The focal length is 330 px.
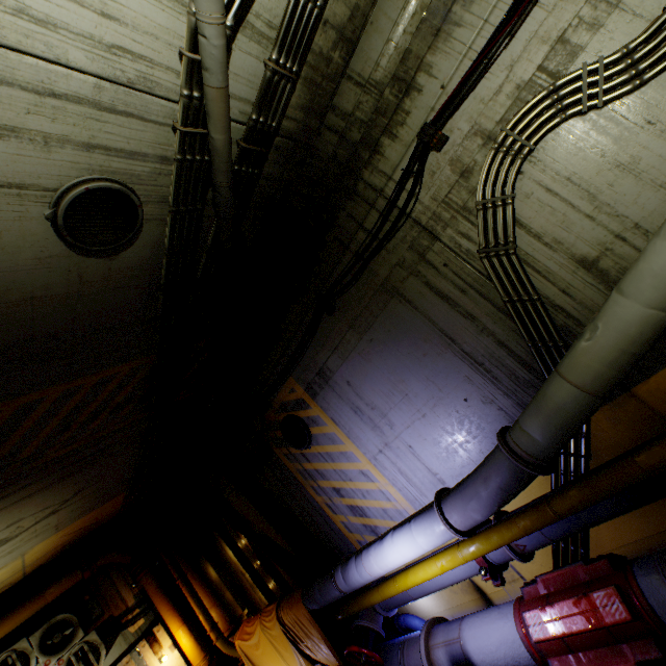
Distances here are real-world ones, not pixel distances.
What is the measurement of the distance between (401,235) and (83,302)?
4.26 meters

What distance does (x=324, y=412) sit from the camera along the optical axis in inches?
265

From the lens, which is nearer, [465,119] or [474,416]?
[465,119]

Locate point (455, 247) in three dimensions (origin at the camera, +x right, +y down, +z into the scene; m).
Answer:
(1.68, -1.18, 4.59)

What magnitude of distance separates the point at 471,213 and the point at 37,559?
12.2 m

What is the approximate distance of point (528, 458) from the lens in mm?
3578

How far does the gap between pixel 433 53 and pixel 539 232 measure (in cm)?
259

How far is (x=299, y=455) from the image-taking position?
24.6ft

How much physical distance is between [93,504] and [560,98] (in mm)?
11747

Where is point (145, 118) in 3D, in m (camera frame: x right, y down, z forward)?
(-1.74, -1.99, 3.08)

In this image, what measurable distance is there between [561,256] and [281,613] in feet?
28.4

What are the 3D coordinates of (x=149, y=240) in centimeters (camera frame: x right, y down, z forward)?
(-223, -112, 405)

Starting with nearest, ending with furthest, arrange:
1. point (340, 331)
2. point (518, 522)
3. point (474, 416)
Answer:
point (518, 522) < point (474, 416) < point (340, 331)

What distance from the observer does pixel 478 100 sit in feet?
13.2

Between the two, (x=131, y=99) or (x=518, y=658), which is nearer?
(x=131, y=99)

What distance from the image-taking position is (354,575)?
5637 millimetres

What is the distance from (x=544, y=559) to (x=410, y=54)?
7.37 meters

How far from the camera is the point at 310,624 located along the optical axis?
265 inches

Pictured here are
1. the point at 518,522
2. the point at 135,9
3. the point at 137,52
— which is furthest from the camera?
the point at 518,522

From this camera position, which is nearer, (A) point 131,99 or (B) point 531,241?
(A) point 131,99

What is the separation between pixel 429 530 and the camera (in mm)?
4547

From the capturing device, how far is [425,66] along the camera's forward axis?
423 cm

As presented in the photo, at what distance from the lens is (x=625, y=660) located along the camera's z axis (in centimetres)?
340
